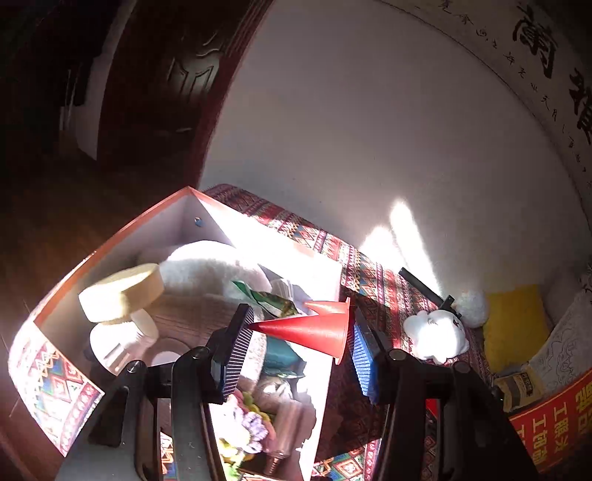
Is it the case that the red plastic cone @ <315, 329> lies farther from the camera than the open orange-rimmed box @ <111, 248>?

no

When you look at this photo, can you tell me which of the two, the patterned red cloth @ <374, 285> or the round yellow sponge @ <122, 292>, is positioned farther away from the camera that took it?

patterned red cloth

How far off is the spot at <362, 195> from whoever took this picture? Report lengths in centimeters. Leave out the unit.

69.1

For the log: distance between the white plush toy @ <437, 333> and the spot at <342, 403>? Report lengths in centimeters. Leave out the unit.

27.5

